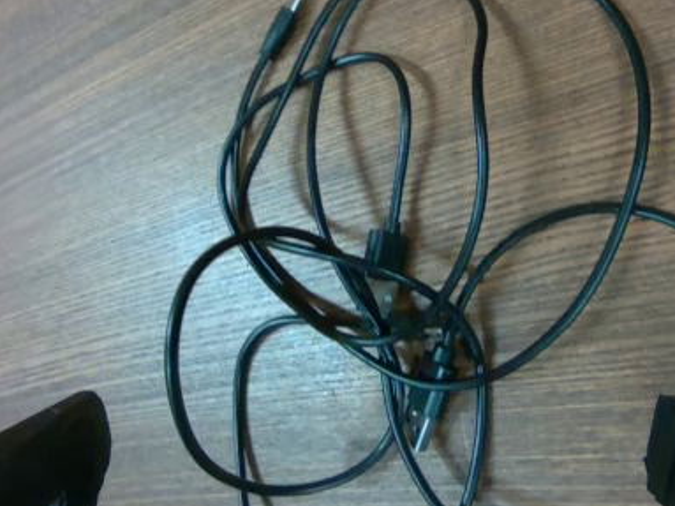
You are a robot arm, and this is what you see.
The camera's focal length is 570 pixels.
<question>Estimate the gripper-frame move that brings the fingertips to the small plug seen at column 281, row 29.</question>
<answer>Move 43 millimetres left, 44 millimetres up and 164 millimetres forward.</answer>
